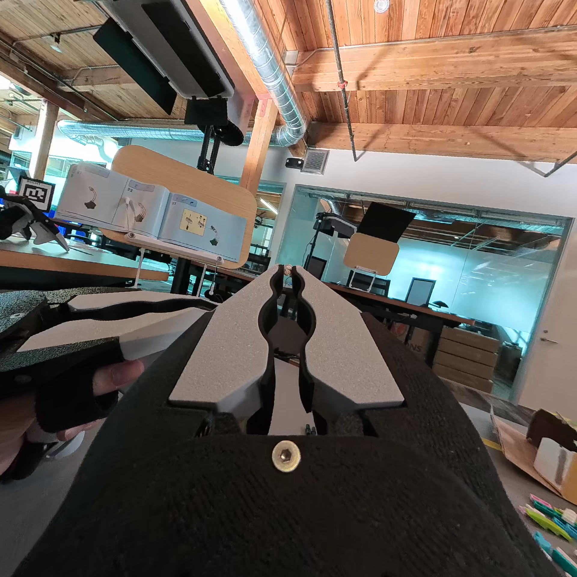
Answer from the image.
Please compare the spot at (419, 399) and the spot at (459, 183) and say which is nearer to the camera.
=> Looks like the spot at (419, 399).
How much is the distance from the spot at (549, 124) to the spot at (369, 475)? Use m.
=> It's about 4.741m.
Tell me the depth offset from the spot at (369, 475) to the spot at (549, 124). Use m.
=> Estimated 2.897m.
